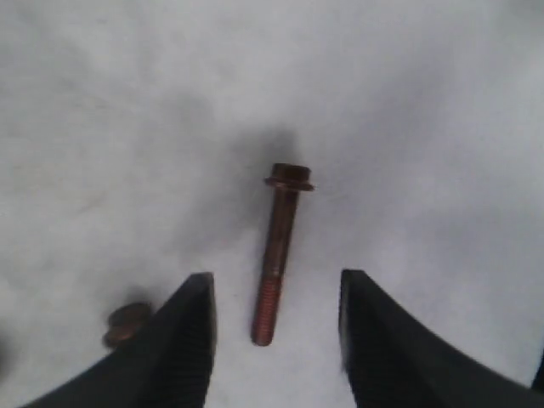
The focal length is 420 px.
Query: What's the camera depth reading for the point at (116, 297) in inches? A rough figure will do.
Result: roughly 6 inches
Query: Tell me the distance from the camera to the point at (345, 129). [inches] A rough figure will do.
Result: roughly 7 inches
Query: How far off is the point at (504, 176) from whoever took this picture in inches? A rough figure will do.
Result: roughly 8 inches
